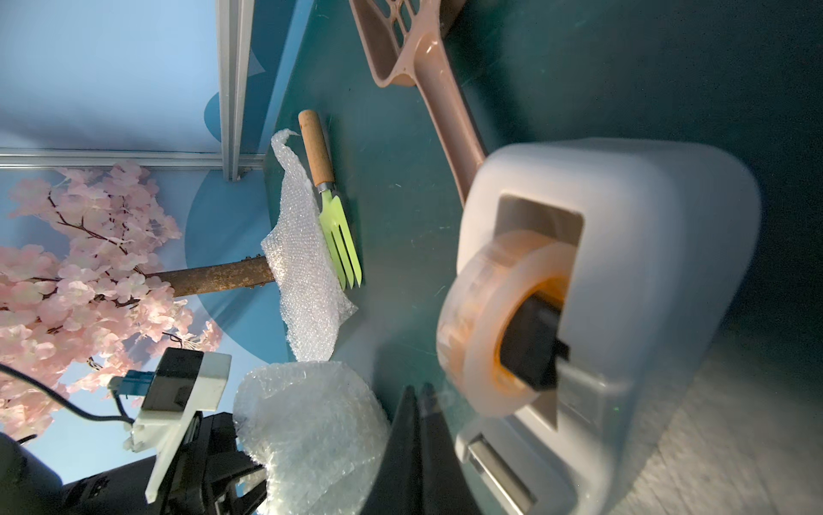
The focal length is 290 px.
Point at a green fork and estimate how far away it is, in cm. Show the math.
Pixel: (332, 217)
Edges: (302, 111), (352, 287)
Size in the image = sqrt((352 - 302)^2 + (287 - 111)^2) = 183 px
Physical size: about 18.6 cm
Depth = focal length * physical size / size in the image = 290 * 18.6 / 183 = 29.5 cm
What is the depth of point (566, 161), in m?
0.066
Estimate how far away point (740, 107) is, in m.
0.072
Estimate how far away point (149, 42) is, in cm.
41.3
